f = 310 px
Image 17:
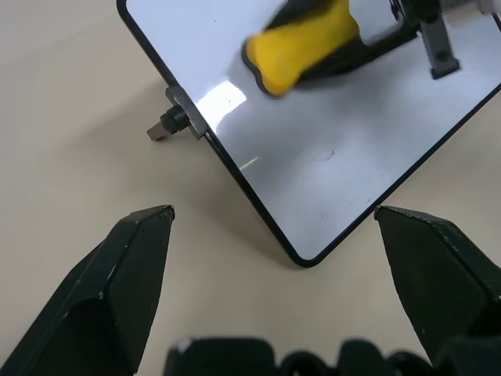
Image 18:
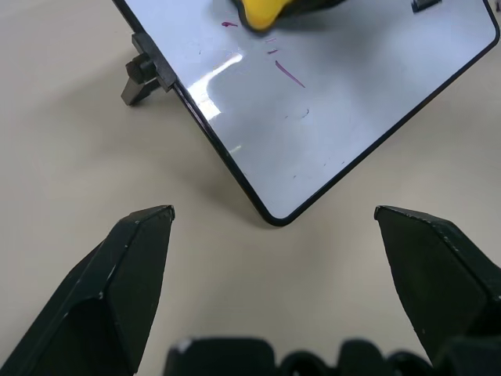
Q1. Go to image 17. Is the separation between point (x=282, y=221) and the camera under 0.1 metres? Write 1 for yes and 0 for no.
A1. 0

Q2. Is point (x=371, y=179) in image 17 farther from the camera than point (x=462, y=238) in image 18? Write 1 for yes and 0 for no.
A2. 1

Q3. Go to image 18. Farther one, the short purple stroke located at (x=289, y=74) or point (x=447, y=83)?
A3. point (x=447, y=83)

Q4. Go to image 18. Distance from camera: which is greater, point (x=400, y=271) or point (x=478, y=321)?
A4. point (x=400, y=271)

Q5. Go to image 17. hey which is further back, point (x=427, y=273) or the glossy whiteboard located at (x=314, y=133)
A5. the glossy whiteboard located at (x=314, y=133)

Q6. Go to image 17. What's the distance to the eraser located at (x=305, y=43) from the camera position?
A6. approx. 0.170 metres

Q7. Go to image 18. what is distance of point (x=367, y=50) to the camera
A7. approx. 0.220 metres

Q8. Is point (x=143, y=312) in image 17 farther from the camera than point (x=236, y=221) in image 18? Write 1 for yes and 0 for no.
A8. 0

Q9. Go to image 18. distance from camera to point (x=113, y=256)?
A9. approx. 0.064 metres

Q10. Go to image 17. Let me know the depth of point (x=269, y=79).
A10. approx. 0.168 metres

